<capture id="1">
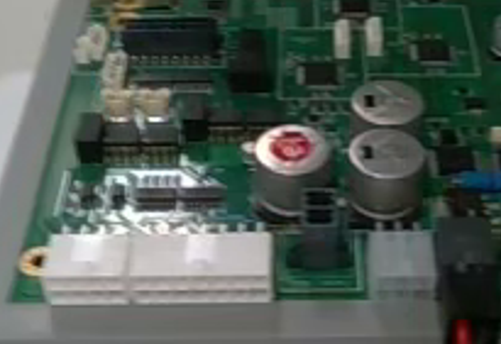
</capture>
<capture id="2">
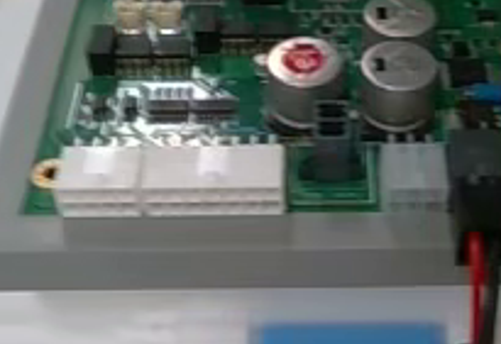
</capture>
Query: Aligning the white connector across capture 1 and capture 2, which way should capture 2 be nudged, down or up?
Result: down
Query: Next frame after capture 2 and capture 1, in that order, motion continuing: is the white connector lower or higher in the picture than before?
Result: lower
